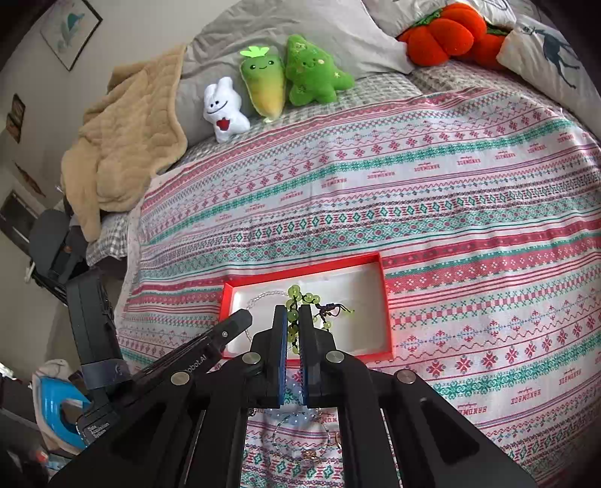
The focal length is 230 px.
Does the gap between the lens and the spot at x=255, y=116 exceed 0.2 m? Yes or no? Yes
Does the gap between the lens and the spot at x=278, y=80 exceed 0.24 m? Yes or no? Yes
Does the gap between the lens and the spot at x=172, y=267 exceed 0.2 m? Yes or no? Yes
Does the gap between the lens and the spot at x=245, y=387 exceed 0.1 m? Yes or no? No
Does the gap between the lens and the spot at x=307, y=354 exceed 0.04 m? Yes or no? Yes
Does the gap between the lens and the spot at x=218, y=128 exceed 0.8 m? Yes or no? No
